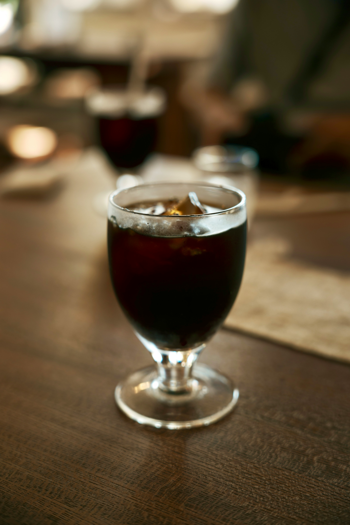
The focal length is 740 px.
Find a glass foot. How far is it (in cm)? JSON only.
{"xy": [178, 405], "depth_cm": 40.6}
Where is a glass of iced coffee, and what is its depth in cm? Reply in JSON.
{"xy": [177, 294], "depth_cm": 38.9}
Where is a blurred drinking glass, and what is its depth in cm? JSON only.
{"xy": [127, 122], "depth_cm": 73.4}
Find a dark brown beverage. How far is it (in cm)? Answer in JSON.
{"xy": [176, 282], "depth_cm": 38.7}
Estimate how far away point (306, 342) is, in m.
0.46
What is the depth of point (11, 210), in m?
0.72
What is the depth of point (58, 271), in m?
0.56
